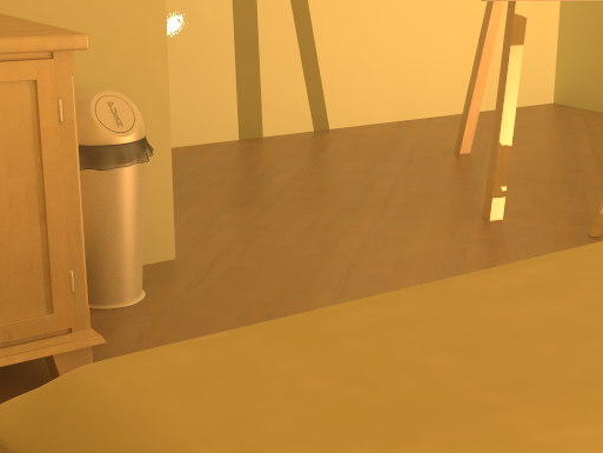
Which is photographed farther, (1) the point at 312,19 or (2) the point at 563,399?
(1) the point at 312,19

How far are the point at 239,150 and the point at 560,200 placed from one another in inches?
57.1

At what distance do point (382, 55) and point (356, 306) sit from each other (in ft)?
12.1

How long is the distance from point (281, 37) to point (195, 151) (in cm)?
67

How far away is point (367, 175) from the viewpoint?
158 inches

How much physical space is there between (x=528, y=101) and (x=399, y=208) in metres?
2.33

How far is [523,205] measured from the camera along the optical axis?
359 cm

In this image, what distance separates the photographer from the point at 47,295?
209cm

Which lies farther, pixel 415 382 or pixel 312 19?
pixel 312 19

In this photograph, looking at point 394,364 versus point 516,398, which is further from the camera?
point 394,364

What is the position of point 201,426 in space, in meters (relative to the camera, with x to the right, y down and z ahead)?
(-0.10, 0.21, 1.09)

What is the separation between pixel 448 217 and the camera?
3.44 m

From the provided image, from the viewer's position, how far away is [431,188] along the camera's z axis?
3.82 m

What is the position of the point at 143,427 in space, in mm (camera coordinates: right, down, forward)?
(-162, 208, 1096)

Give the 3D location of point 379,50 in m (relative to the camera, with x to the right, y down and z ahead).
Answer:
(0.37, -0.84, 4.97)

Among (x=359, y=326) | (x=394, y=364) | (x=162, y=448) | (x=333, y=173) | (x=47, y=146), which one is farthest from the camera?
(x=333, y=173)

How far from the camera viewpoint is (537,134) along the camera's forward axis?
15.8 ft

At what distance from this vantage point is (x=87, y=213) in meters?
2.55

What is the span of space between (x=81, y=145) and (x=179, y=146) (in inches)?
79.6

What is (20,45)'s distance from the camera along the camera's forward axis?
1.92 metres

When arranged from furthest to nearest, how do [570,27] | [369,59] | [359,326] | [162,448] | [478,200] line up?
[570,27] → [369,59] → [478,200] → [359,326] → [162,448]

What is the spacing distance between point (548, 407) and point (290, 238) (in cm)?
212

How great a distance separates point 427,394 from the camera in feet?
3.79
